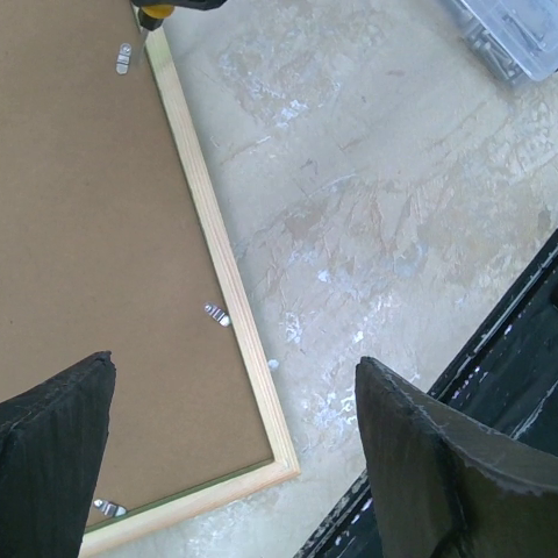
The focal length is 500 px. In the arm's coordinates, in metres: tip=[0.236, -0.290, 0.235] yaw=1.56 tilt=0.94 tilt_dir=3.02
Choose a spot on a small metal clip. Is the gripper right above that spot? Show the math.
Small metal clip: pixel (126, 47)
Where the gripper would land: (202, 344)
Offset right in the picture ≈ -0.058 m
Offset up in the picture ≈ 0.210 m
Picture right, in the arm's axes = (cos(yaw), sin(yaw)) = (cos(1.56), sin(1.56)) = (0.011, 1.000)
Picture up, in the arm's axes = (-sin(yaw), cos(yaw)) = (-1.000, 0.011)
Move = offset right * picture right + offset up * picture up = -0.058 * (0.011, 1.000) + 0.210 * (-1.000, 0.011) = (-0.211, -0.056) m
Target = tip + move = (0.236, -0.290) + (-0.211, -0.056) = (0.025, -0.346) m
Length of the move = sqrt((-0.211)^2 + (-0.056)^2) = 0.218 m
Lined up (within 0.02 m)? 0.218 >= 0.02, so no
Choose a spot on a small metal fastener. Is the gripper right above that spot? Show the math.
Small metal fastener: pixel (112, 510)
Where the gripper would land: (202, 344)
Offset right in the picture ≈ -0.060 m
Offset up in the picture ≈ -0.112 m
Picture right, in the arm's axes = (cos(yaw), sin(yaw)) = (cos(1.56), sin(1.56)) = (0.011, 1.000)
Picture up, in the arm's axes = (-sin(yaw), cos(yaw)) = (-1.000, 0.011)
Move = offset right * picture right + offset up * picture up = -0.060 * (0.011, 1.000) + (-0.112) * (-1.000, 0.011) = (0.111, -0.061) m
Target = tip + move = (0.236, -0.290) + (0.111, -0.061) = (0.347, -0.351) m
Length of the move = sqrt(0.111^2 + (-0.061)^2) = 0.127 m
Lined up (within 0.02 m)? 0.127 >= 0.02, so no
